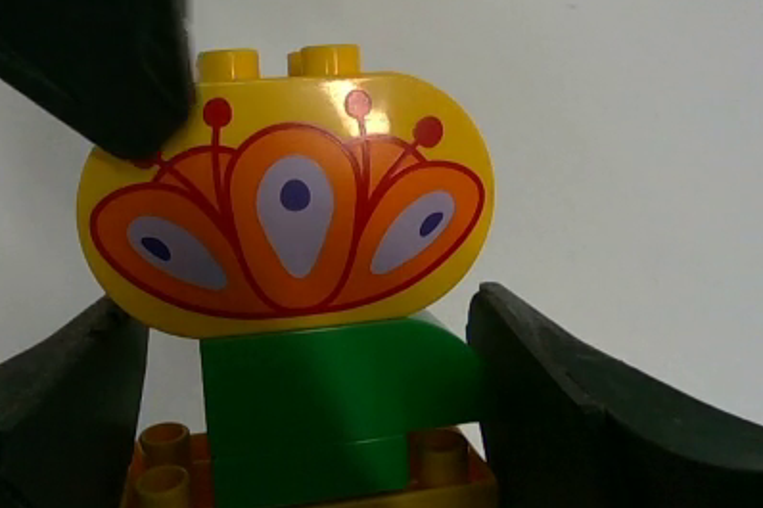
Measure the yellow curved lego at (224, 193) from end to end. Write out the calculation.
Real size ≈ 6.1 cm
Edge pixels: (78, 206), (491, 170)
Size in pixels = √((491 - 78)² + (206 - 170)²) = 415 px
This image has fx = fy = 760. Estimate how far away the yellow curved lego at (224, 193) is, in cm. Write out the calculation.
Distance = focal length · real size / size in pixels = 760 · 6.1 / 415 = 11.2 cm
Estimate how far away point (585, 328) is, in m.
0.321
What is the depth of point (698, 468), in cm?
6.1
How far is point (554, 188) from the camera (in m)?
0.339
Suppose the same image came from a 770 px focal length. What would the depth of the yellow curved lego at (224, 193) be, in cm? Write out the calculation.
Distance = focal length · real size / size in pixels = 770 · 6.1 / 415 = 11.3 cm
